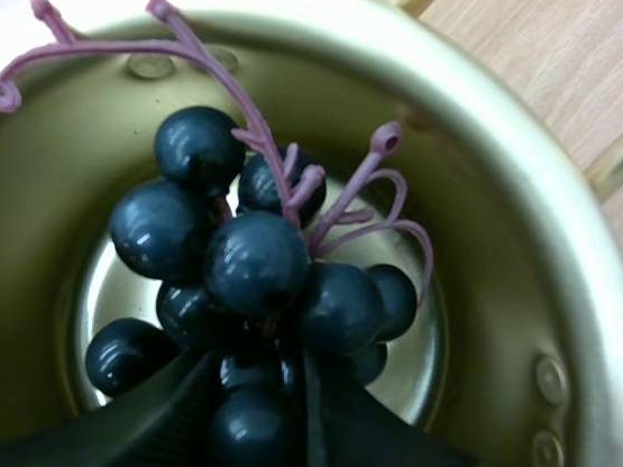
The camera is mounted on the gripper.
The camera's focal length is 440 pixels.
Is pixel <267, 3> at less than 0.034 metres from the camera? nope
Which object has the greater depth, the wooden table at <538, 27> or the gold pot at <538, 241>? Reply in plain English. Between the wooden table at <538, 27> and the gold pot at <538, 241>, the object deeper in the scene is the wooden table.
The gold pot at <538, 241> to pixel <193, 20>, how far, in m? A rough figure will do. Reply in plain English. Straight-line distance, the gold pot at <538, 241> to pixel <193, 20>: 0.08 metres.
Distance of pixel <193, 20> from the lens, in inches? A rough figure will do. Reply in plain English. In this image, the depth of pixel <193, 20> is roughly 3 inches.
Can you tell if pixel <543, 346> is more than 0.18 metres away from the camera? nope
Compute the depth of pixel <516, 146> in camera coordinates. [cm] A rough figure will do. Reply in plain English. Looking through the camera, pixel <516, 146> is about 7 centimetres away.
